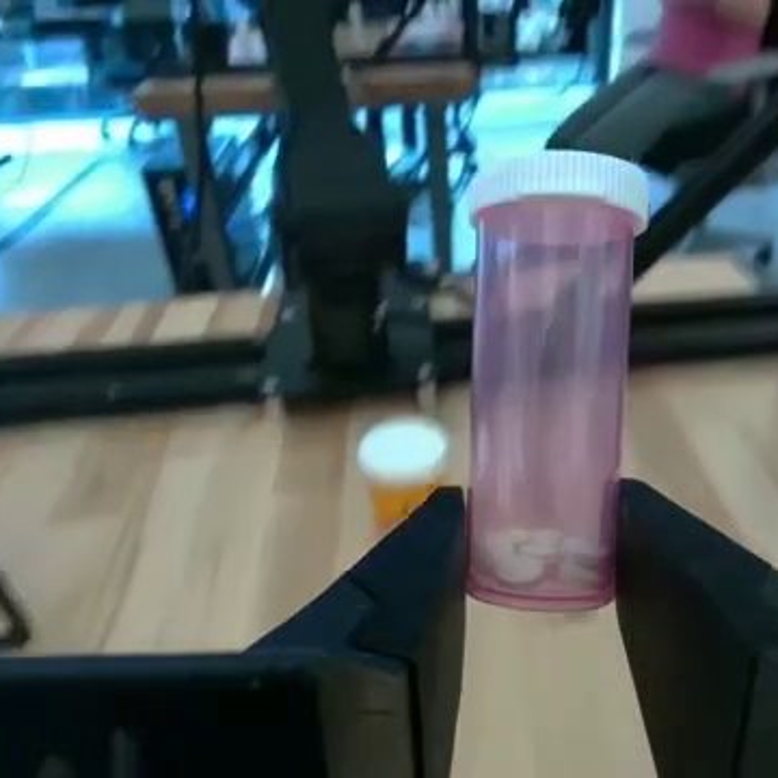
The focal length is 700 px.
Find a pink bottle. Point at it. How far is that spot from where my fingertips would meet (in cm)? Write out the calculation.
Where the fingertips would meet: pixel (532, 518), depth ≈ 11.0 cm
Pink bottle: pixel (558, 202), depth ≈ 9.3 cm
Forward = object depth - fingertip depth = 9.3 - 11.0 = -1.7 cm
Right of the fingertips ≈ 0.2 cm
Down from the fingertips ≈ -4.5 cm
Straight-line distance = √(forward² + right² + down²) = √((-1.7)² + 0.2² + (-4.5)²) = 4.8 cm
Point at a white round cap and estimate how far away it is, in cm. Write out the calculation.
Position in the image: (400, 454)
Edges: (357, 450), (446, 450)
Span in pixels = 446 - 357 = 89 px
Actual span ≈ 4.5 cm
Depth = focal length × actual span / span in pixels = 700 × 4.5 / 89 = 35.4 cm
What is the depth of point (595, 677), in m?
0.315
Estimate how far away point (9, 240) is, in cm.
295.0
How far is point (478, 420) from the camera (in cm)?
10.0
